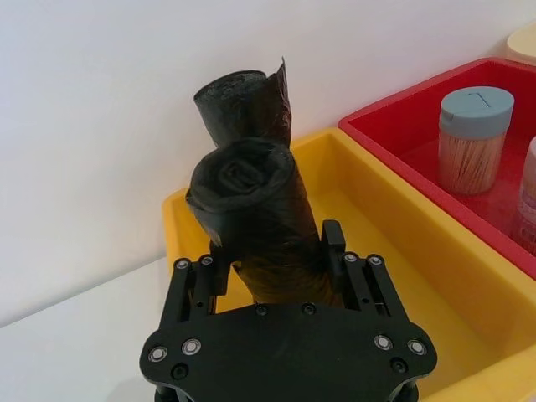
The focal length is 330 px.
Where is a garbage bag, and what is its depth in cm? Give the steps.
Pixel: (244, 104)
Edge pixels: (201, 114), (289, 103)
Apparent span = sqrt((289 - 201)^2 + (114 - 103)^2) = 89 px
Real span ≈ 5.7 cm
Distance from the camera = focal length * real span / apparent span = 330 * 5.7 / 89 = 21.1 cm
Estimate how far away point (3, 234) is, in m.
0.300
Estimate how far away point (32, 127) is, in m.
0.259
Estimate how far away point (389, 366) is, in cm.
9.3
